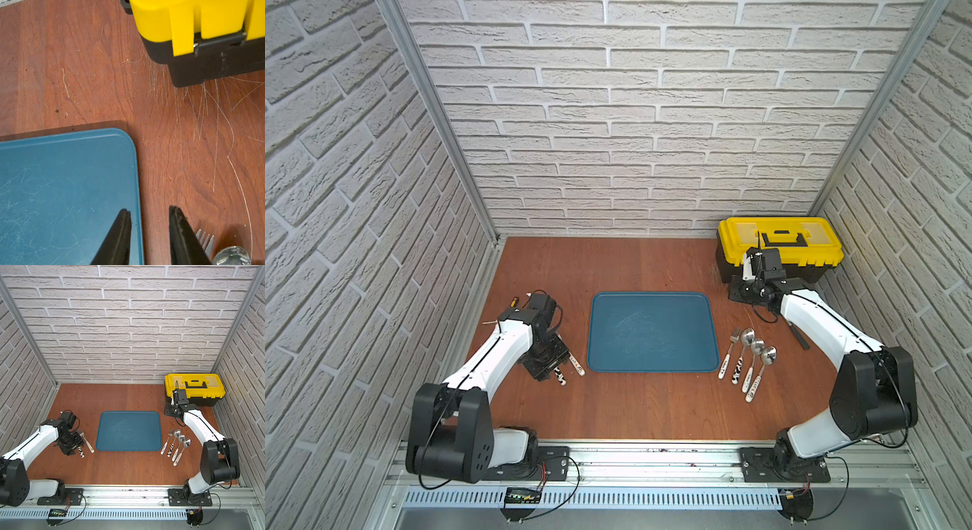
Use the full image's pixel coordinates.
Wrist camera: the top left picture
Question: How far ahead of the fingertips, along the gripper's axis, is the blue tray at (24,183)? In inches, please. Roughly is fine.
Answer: 5 in

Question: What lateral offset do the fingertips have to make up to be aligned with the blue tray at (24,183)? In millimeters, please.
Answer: 198 mm to the left

